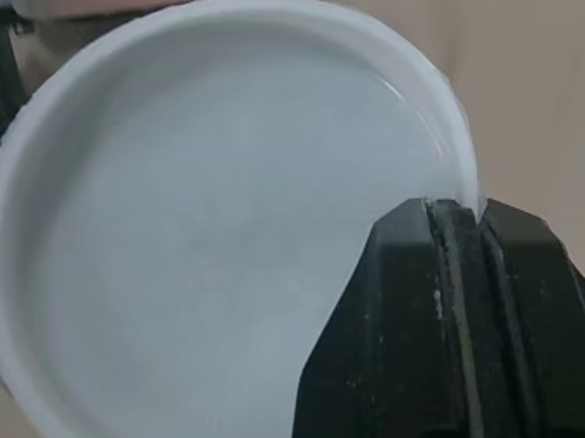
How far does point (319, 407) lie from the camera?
2.51 inches

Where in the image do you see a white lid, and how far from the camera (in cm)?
(211,259), 10.9 cm

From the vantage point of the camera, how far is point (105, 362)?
0.105 m

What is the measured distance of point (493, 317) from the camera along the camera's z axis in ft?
0.219

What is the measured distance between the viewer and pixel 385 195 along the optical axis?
10.7 cm

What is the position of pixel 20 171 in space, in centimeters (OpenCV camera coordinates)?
(-3.6, -0.7, 9.9)

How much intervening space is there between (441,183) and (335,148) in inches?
0.69

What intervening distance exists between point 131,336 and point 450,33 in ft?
0.699

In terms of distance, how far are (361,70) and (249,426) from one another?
0.056 meters

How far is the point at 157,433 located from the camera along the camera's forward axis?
10.3 cm

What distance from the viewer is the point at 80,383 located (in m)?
0.103

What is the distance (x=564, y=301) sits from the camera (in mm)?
66

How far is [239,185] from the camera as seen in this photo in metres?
0.109

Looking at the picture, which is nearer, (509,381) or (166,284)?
(509,381)

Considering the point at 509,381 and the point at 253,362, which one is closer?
the point at 509,381

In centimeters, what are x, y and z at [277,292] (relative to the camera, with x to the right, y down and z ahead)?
(-0.2, 1.1, 10.9)

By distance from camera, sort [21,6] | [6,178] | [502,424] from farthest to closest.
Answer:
[21,6] > [6,178] > [502,424]
